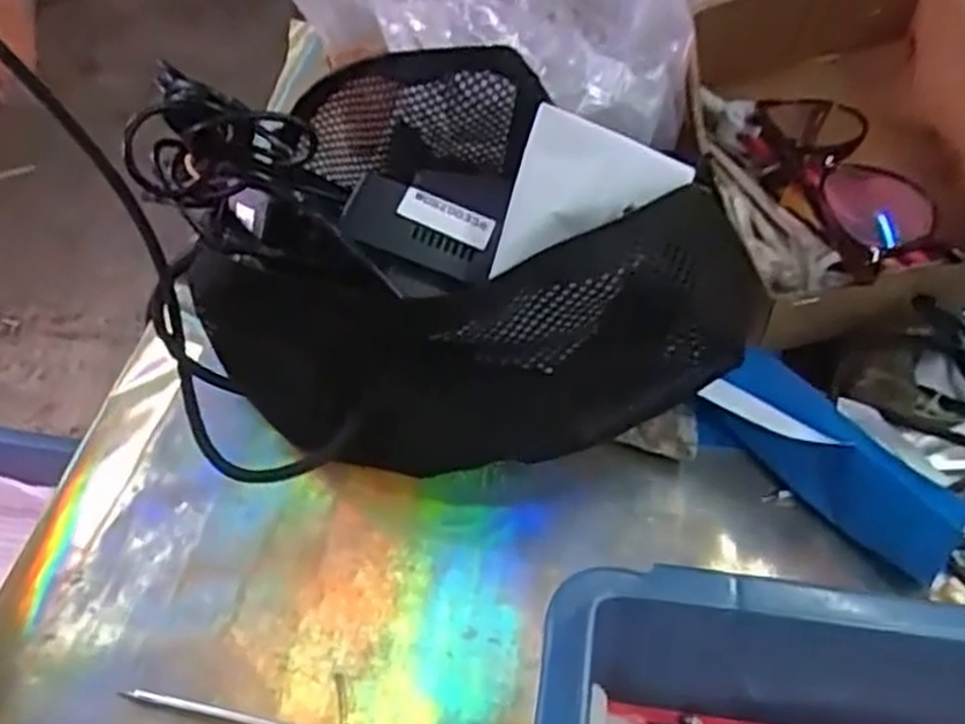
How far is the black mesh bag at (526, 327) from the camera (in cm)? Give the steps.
Edges: (189, 273), (756, 273)
Actual size ≈ 24.9 cm
Size in pixels = 756 − 189 = 567 px
Focal length ≈ 880 px
Distance = focal length × actual size / size in pixels = 880 × 24.9 / 567 = 38.6 cm
